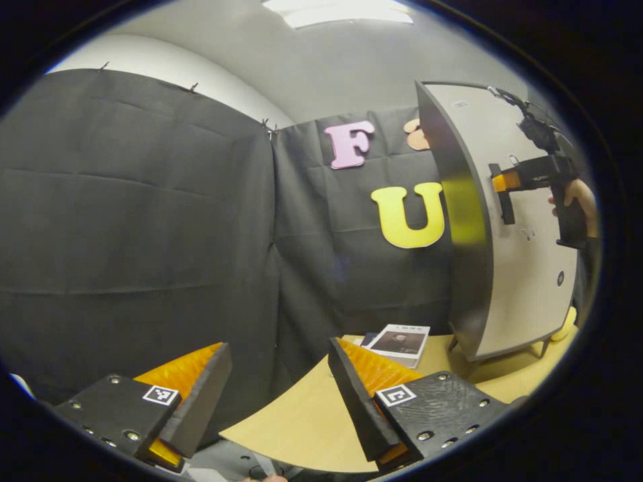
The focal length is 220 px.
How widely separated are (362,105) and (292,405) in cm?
330.8

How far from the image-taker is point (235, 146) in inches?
39.86

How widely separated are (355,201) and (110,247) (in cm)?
110.8

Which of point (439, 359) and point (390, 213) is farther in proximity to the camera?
point (390, 213)

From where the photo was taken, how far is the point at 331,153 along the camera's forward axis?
1.175 metres

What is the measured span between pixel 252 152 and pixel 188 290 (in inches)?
37.18

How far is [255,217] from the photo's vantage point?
1.065 m

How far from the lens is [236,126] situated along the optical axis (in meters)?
1.043

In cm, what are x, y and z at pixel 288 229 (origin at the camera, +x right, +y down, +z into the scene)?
(-18.1, -6.9, 116.3)

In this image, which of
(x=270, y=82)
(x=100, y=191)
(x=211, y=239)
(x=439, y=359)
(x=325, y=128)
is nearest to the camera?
(x=100, y=191)

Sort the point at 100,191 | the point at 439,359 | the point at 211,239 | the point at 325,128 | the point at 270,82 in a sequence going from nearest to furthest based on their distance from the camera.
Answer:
1. the point at 100,191
2. the point at 439,359
3. the point at 211,239
4. the point at 325,128
5. the point at 270,82

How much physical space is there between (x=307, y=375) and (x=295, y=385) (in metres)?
0.080

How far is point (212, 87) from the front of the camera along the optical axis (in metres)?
1.334

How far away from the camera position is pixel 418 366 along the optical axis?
1.838 feet

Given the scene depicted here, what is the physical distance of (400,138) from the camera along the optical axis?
1.057 m

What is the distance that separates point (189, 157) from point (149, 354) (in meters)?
0.943

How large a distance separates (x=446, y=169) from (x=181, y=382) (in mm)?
817

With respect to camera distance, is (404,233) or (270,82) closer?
(404,233)

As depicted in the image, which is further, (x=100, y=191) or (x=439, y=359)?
(x=439, y=359)

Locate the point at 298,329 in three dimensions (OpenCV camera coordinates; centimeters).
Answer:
(-11.3, 56.5, 111.4)

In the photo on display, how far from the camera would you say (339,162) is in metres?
1.158

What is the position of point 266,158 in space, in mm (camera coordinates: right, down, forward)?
(-329, -599, 1232)

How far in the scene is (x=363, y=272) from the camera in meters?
1.047
